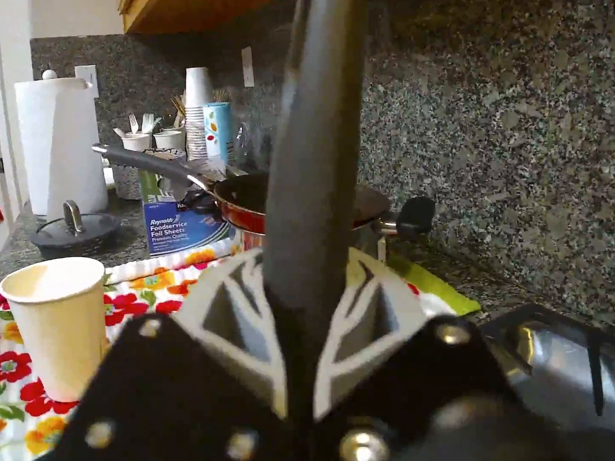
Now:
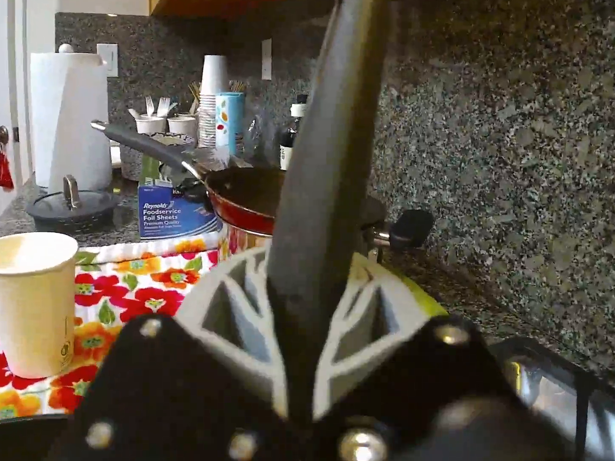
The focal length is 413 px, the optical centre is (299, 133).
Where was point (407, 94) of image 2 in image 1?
[393, 89]
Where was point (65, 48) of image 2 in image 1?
[49, 74]
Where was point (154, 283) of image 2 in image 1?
[172, 296]
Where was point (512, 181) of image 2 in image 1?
[502, 161]
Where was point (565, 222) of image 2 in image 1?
[556, 194]
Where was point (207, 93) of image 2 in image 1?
[192, 106]
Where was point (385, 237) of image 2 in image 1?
[391, 226]
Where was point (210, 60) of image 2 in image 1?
[192, 72]
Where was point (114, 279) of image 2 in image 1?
[132, 297]
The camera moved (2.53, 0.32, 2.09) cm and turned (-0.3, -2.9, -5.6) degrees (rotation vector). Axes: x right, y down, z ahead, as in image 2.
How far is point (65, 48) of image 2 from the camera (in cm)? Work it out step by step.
Same point in image 1: (49, 74)
Lens distortion: too large to triangulate
Depth by eye ≈ 86.1 cm
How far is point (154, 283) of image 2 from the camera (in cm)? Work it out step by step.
Same point in image 1: (172, 296)
Lens distortion: small
Without the rotation = (172, 296) rotated by (0.3, 2.9, 5.6) degrees = (180, 279)
Parallax in x = 180 - 154 = 26 px
Pixels from centre = 180 - 299 = -119 px
Depth = (focal length * move right - pixels from centre * move ahead) / parallax = (413 * 2.53 - (-119) * 2.09) / 26 = (1044.89 - (-248.71)) / 26 = 1293.6 / 26 = 49.8 cm
